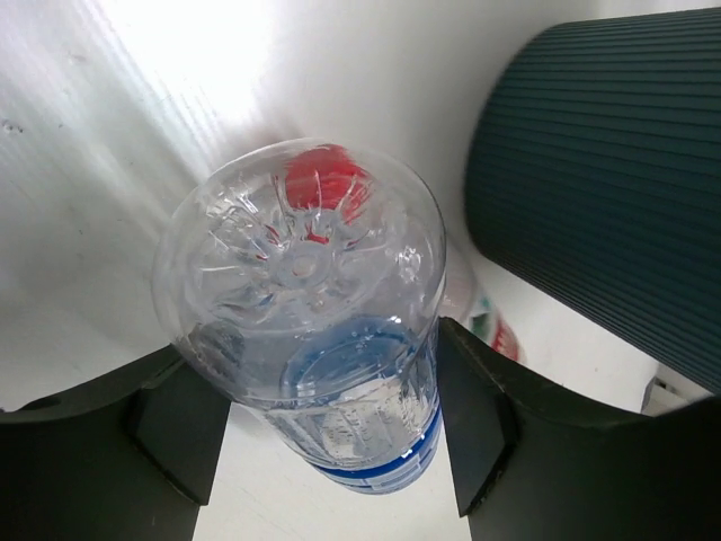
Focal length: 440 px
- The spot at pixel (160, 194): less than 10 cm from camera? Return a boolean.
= false
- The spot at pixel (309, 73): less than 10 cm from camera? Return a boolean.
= false
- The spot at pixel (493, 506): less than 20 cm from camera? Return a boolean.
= true
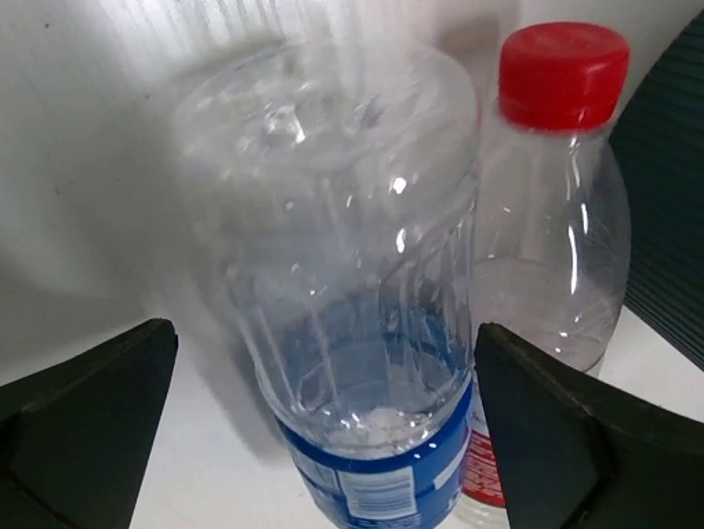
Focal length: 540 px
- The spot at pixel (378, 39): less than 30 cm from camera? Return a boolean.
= true
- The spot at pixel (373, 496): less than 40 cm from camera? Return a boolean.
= true
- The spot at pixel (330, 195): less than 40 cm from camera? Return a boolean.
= true
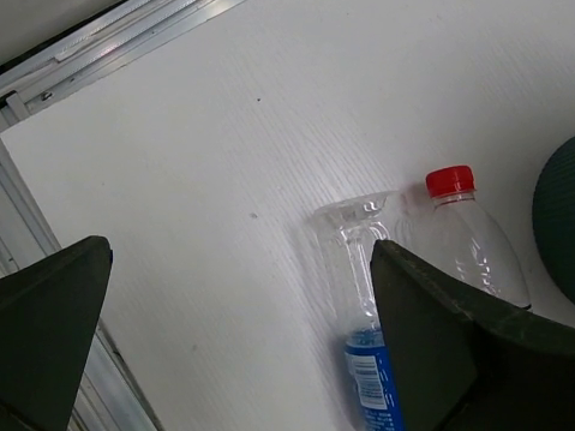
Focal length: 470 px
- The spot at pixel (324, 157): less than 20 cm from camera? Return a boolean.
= false
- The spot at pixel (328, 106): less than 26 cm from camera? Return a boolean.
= false
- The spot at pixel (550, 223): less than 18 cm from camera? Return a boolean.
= false
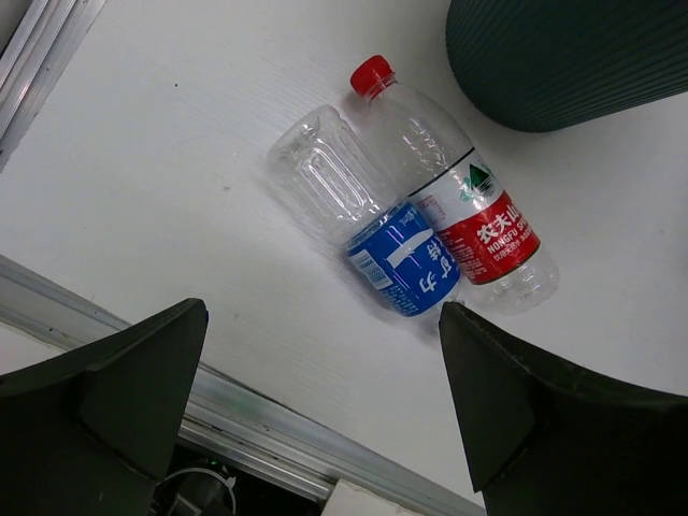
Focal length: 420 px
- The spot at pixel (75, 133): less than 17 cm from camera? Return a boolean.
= false
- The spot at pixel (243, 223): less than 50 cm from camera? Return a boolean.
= true
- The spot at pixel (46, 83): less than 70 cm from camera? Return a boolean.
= true
